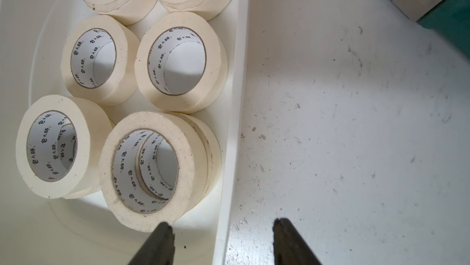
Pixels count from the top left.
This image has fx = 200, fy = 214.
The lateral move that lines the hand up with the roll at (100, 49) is 0.196 m left.
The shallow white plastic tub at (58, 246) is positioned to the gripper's left.
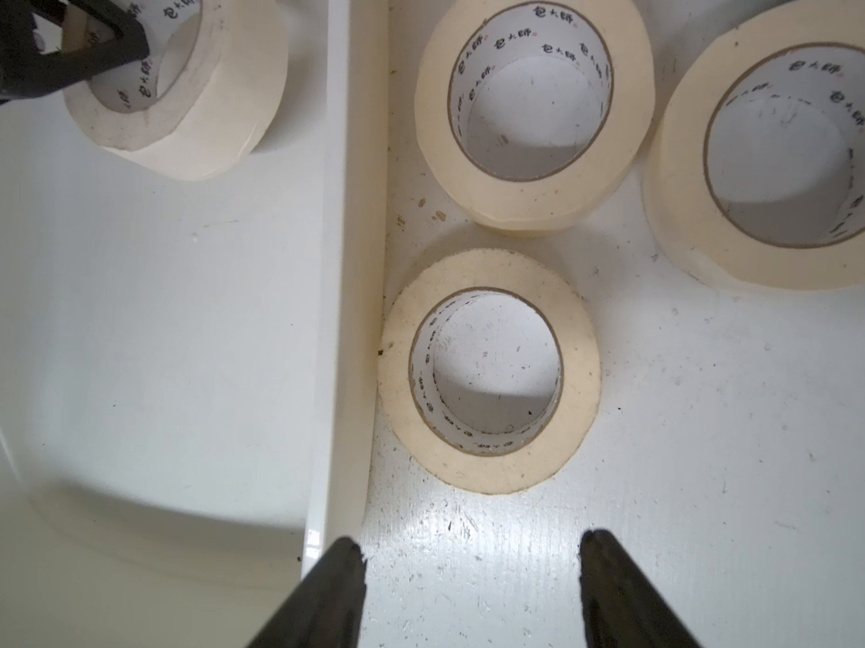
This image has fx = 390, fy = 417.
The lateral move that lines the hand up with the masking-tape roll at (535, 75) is 0.036 m right.
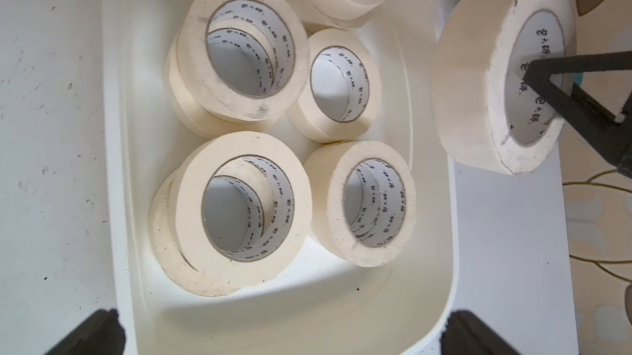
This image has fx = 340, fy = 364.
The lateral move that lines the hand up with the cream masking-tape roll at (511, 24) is 0.137 m right.
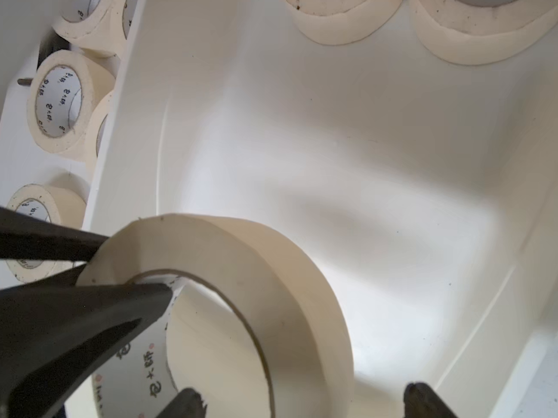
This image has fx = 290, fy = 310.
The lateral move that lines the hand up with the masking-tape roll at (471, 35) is 0.116 m right.
